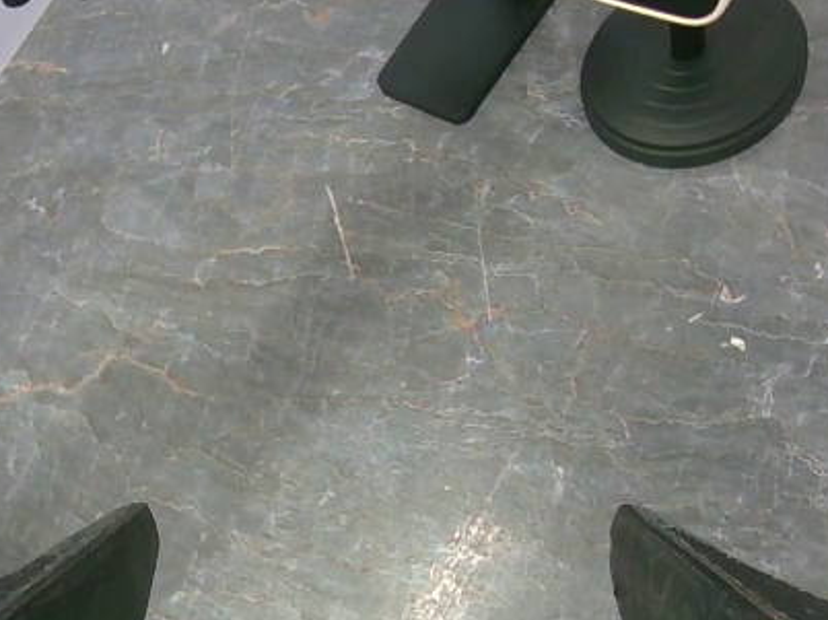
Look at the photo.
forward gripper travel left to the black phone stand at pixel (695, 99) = 30.2 cm
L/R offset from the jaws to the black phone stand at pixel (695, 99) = Right: 15.8 cm
